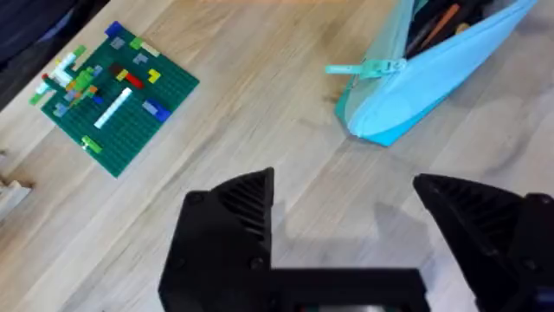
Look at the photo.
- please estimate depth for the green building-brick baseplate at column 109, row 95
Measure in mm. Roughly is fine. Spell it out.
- Four hundred nineteen millimetres
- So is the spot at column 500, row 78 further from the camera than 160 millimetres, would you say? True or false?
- True
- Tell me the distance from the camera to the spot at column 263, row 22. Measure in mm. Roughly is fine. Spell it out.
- Four hundred twenty-six millimetres
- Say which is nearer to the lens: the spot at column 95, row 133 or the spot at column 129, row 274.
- The spot at column 129, row 274
